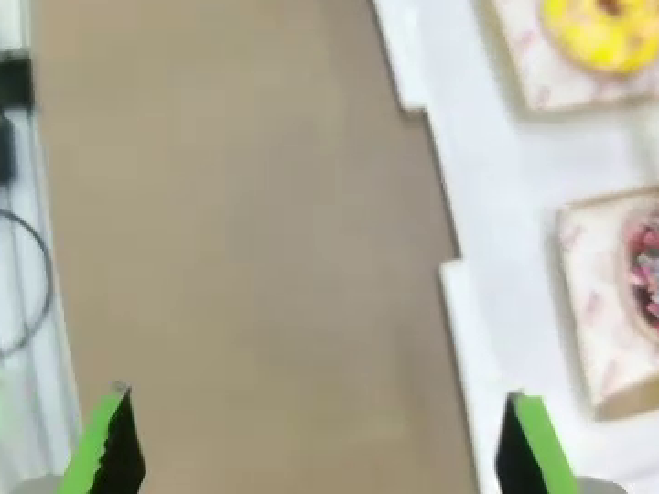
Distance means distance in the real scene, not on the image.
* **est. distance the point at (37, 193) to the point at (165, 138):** 215mm
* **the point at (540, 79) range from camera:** 421mm
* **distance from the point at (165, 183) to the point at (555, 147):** 255mm
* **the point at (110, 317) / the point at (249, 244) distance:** 101mm
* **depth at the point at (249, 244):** 412mm
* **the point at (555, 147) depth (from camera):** 414mm
